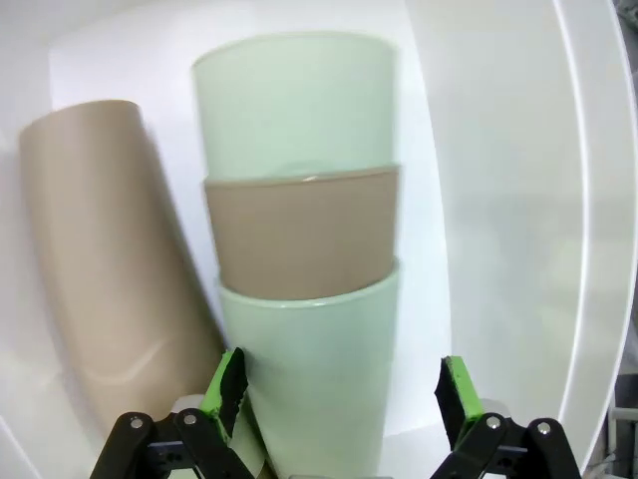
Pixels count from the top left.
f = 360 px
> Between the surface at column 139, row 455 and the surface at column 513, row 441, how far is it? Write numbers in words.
Four inches.
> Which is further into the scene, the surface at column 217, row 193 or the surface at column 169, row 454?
The surface at column 217, row 193.
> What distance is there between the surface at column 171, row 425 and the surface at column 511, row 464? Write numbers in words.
Four inches.
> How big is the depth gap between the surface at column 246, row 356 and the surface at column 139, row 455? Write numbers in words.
Three inches.
